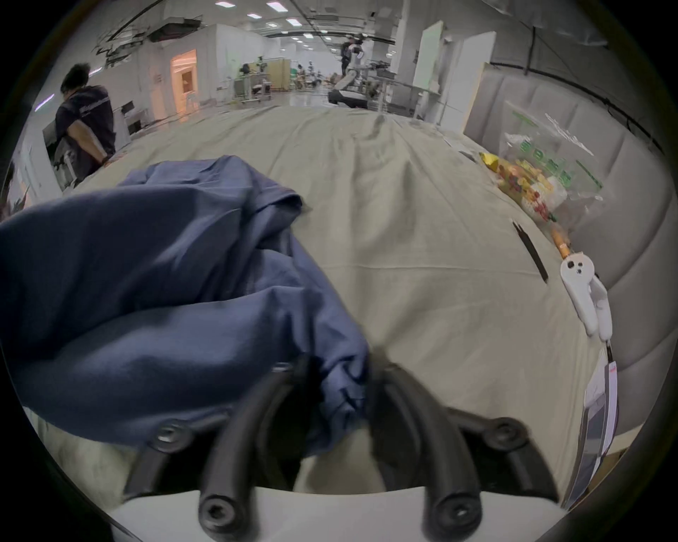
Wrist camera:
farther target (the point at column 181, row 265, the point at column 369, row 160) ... The point at column 369, row 160.
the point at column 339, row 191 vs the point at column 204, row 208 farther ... The point at column 339, row 191.
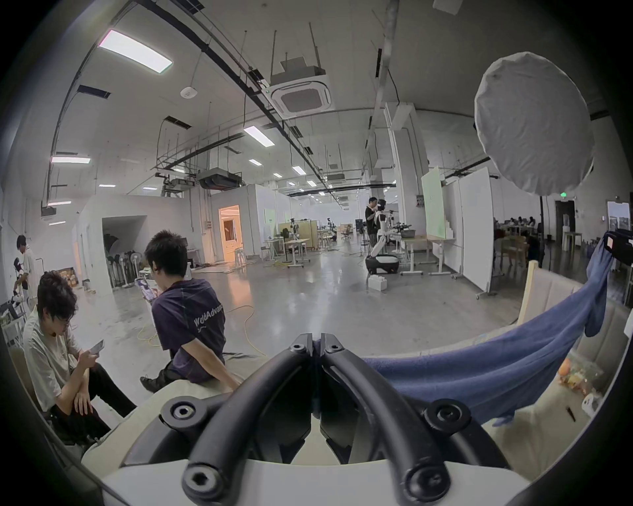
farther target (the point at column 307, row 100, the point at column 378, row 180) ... The point at column 378, row 180.
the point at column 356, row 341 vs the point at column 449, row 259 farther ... The point at column 449, row 259.
